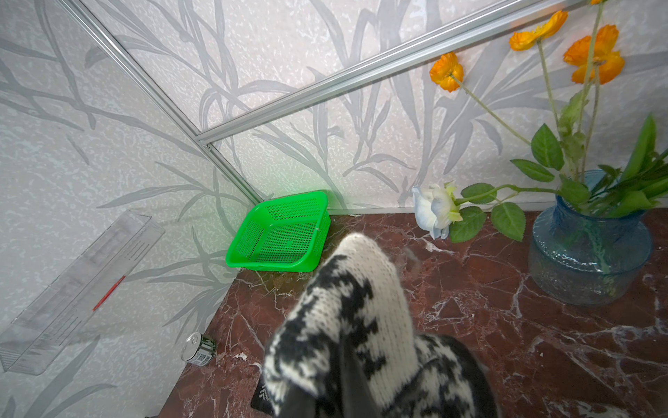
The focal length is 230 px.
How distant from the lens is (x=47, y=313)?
546 mm

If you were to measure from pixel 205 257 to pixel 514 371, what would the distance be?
0.882 meters

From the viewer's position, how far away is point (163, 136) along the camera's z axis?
75.1cm

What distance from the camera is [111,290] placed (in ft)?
1.850

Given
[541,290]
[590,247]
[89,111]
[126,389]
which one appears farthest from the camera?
[126,389]

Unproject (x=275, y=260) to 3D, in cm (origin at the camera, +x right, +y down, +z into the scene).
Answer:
(-17.9, 16.3, 82.3)

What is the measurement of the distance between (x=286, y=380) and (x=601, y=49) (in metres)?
0.525

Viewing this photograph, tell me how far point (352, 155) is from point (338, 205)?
0.740ft

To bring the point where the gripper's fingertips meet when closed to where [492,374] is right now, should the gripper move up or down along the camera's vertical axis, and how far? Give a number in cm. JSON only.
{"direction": "down", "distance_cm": 20.5}

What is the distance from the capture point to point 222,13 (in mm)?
490

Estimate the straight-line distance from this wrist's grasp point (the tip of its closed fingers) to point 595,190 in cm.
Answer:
42.6

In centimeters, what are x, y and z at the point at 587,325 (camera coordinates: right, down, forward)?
(41.9, 17.1, 37.5)

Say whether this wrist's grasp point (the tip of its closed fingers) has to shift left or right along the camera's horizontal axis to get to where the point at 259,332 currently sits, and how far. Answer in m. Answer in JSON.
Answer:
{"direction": "left", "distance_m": 0.194}

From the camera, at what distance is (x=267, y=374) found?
72mm

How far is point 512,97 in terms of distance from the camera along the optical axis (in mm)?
415

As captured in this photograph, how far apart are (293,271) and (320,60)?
540 mm

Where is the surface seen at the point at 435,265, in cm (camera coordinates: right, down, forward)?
(25.5, 12.0, 54.9)

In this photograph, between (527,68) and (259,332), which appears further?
(259,332)

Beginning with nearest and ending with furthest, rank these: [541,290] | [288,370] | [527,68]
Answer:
[288,370], [527,68], [541,290]

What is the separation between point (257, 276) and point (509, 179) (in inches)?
30.51

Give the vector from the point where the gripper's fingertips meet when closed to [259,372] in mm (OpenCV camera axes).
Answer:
(-172, 337, 506)

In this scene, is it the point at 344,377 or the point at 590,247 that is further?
the point at 590,247

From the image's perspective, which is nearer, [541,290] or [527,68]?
[527,68]

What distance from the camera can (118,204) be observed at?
0.659m

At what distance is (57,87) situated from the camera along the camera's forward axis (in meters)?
0.572

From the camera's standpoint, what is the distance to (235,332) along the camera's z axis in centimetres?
72.4

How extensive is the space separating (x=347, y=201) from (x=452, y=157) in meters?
0.355
